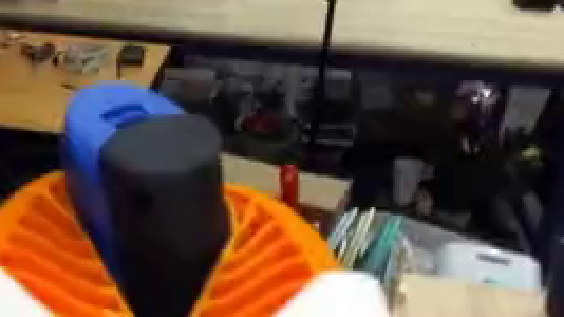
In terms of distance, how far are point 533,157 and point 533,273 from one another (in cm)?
170.0

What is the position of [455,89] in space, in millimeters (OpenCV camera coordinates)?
(608, -250, 2940)

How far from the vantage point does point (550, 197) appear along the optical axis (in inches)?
99.65

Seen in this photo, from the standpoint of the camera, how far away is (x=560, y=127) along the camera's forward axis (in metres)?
2.578

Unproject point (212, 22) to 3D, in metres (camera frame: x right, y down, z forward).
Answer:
(-0.218, -0.422, 2.382)

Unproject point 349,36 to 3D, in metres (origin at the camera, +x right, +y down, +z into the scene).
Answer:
(0.189, -0.357, 2.331)

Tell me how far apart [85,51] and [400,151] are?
4.090ft

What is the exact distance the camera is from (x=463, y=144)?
2.740 m

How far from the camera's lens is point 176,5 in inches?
98.28

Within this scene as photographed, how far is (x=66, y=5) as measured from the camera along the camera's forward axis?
7.887 ft

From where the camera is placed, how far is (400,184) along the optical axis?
2700mm

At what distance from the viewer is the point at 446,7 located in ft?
8.925

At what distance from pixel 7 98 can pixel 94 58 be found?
343mm

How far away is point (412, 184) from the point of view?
8.857 feet

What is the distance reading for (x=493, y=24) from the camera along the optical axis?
2.570 metres

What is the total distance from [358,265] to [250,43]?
1488 millimetres

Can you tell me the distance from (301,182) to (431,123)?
4.749ft

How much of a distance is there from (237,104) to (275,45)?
2.363 feet
